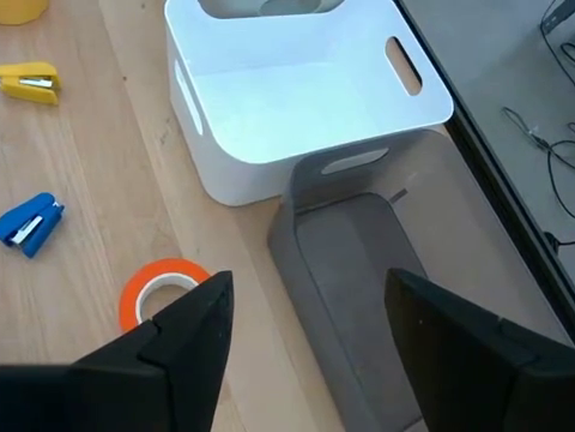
1. The white bin at x=289, y=90 is fixed in place; which horizontal direction should the orange tape roll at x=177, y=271 be shifted to reach it?
[A] left
[B] right
B
2. Is the white bin at x=289, y=90 to the right of the stapler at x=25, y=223 or to the left of it, in the image?
[A] left
[B] right
B
3. In the image, to move the orange tape roll to the white bin at x=289, y=90, is the direction down or up?
[A] down
[B] up
B
4. Picture-wise, does getting the white bin at x=289, y=90 to the stapler require moving it down or up?
[A] down
[B] up
A
